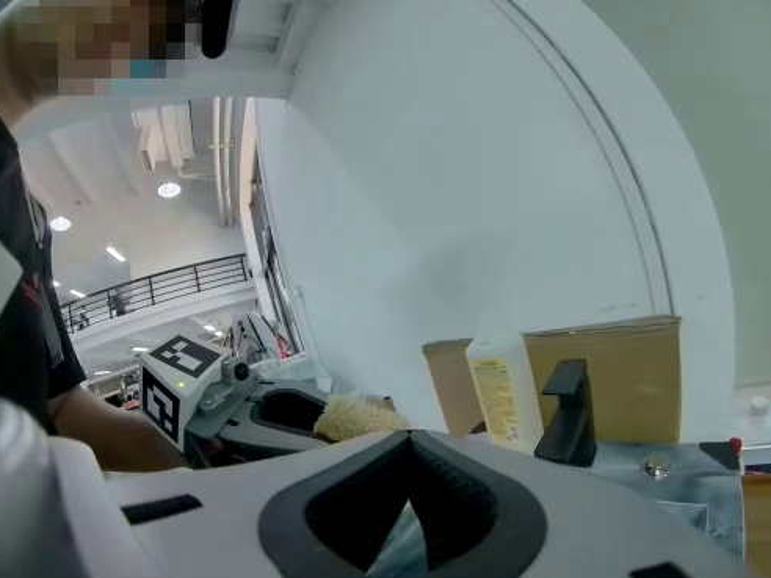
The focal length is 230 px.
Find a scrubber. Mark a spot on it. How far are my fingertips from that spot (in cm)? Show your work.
Where the fingertips would meet: at (400, 429), depth: about 10.7 cm
Scrubber: at (358, 419), depth: about 18.2 cm
Ahead = object depth - fingertip depth = 18.2 - 10.7 = 7.5 cm
Right of the fingertips: about -4.0 cm
Down from the fingertips: about 3.0 cm
Straight-line distance = sqrt(ahead^2 + right^2 + down^2) = sqrt(7.5^2 + (-4.0)^2 + 3.0^2) = 9.0 cm
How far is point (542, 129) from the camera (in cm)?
33.2
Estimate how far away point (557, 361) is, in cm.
40.7
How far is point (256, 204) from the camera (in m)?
4.90
